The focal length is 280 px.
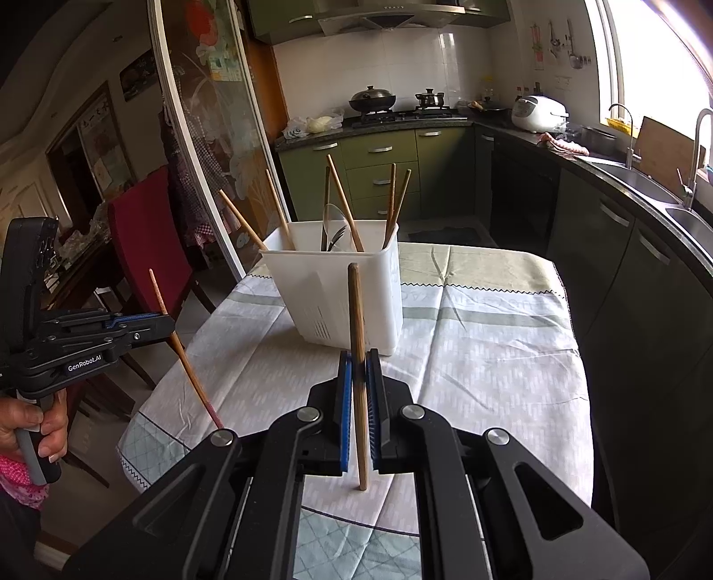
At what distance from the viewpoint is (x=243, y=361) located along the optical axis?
0.38 meters

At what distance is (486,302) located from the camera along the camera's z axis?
1.233ft

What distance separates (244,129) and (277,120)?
0.67 metres

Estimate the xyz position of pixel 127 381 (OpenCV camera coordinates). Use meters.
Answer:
(-1.511, 0.580, 1.298)

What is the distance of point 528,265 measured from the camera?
1.372 ft

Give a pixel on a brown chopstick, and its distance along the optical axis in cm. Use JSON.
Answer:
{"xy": [357, 308], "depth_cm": 13.0}

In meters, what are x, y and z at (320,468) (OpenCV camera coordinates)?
(-0.010, 0.050, 0.068)

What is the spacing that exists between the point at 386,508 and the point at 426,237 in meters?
1.80

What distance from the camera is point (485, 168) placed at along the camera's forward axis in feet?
4.68

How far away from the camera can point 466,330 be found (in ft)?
1.13

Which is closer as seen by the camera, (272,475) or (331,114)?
(272,475)

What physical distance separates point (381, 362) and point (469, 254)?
0.27 metres

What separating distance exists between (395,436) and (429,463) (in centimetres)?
1.8

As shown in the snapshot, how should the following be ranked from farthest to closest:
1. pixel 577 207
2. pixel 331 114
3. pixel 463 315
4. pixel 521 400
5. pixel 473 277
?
pixel 331 114, pixel 577 207, pixel 473 277, pixel 463 315, pixel 521 400

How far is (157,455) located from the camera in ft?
0.86

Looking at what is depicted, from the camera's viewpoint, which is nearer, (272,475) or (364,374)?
(272,475)

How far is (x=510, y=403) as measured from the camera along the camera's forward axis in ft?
0.84

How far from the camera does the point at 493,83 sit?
4.956 feet
